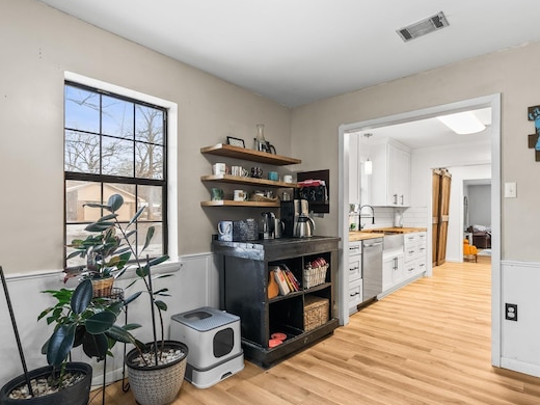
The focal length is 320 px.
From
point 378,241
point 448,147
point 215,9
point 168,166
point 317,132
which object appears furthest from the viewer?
point 448,147

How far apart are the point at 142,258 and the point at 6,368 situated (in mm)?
1029

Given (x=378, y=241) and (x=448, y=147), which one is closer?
(x=378, y=241)

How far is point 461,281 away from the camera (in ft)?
17.7

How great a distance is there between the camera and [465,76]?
2747mm

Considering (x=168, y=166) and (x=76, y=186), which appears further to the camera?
(x=168, y=166)

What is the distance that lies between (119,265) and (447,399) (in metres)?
2.32

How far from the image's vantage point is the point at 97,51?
2341 mm

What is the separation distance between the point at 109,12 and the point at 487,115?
4542mm

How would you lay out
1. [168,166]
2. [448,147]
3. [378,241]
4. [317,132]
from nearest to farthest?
[168,166]
[317,132]
[378,241]
[448,147]

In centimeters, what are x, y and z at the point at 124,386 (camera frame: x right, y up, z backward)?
(-104, -132, -227)

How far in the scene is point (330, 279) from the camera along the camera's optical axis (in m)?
3.27

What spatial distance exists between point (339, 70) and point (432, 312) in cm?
307

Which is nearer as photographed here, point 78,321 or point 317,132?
point 78,321

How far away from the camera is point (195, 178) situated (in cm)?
293

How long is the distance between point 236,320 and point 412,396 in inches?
53.8

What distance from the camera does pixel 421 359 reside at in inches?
105

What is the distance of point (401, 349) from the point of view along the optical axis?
9.37ft

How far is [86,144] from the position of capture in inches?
93.6

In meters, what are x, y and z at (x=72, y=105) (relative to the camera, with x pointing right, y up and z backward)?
(-1.40, 0.69, -2.31)

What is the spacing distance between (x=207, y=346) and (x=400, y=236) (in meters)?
3.89

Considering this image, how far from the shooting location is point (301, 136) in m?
3.90

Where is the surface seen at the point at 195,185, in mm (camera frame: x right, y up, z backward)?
(-676, 155, -2930)
